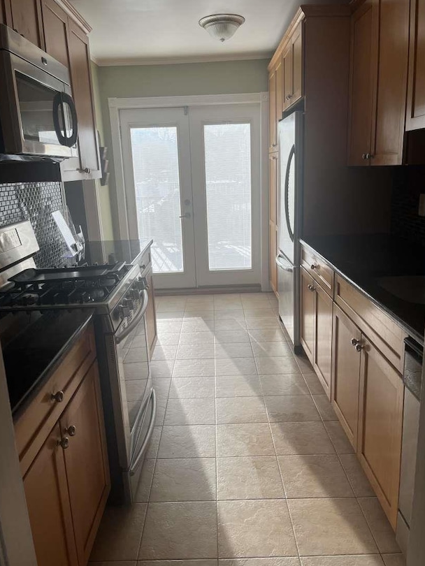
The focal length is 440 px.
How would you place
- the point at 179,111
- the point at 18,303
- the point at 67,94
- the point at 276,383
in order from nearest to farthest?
the point at 18,303, the point at 67,94, the point at 276,383, the point at 179,111

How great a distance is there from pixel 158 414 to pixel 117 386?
924 mm

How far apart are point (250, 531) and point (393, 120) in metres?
1.97

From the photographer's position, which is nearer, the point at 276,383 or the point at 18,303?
the point at 18,303

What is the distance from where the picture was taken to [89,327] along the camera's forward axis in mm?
1699

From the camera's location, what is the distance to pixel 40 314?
175cm

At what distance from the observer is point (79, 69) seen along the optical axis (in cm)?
280

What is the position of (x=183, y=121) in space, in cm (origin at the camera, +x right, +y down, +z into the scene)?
(-31, -170, 464)

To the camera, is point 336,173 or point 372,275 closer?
point 372,275

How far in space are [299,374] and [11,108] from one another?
233 cm

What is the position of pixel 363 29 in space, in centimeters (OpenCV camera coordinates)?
(87, -145, 253)

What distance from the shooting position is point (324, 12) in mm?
2720

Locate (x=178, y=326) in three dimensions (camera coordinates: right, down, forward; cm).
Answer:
(-31, 40, 405)

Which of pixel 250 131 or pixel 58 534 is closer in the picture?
pixel 58 534

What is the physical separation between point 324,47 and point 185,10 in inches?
40.2

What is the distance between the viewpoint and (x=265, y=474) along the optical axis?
2.10m

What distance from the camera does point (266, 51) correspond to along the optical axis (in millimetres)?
4287

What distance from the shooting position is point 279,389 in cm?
286

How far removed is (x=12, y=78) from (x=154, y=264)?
11.6 feet

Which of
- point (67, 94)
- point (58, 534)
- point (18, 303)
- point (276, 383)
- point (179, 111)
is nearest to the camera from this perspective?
point (58, 534)

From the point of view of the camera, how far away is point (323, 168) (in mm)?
2998

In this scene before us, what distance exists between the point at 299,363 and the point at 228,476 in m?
1.29

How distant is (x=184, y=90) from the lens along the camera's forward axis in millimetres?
4507
